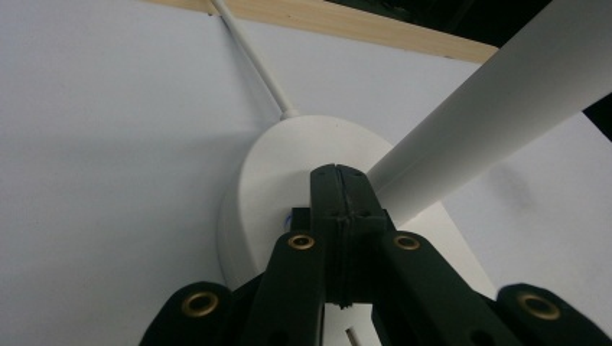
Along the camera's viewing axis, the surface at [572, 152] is 372 mm out.
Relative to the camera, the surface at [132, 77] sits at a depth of 145 mm.
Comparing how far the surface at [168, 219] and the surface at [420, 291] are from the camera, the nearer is the surface at [420, 291].
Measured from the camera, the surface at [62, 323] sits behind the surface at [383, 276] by 22 mm.
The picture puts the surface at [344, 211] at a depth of 77 mm.
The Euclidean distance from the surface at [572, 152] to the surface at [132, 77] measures 460 mm.
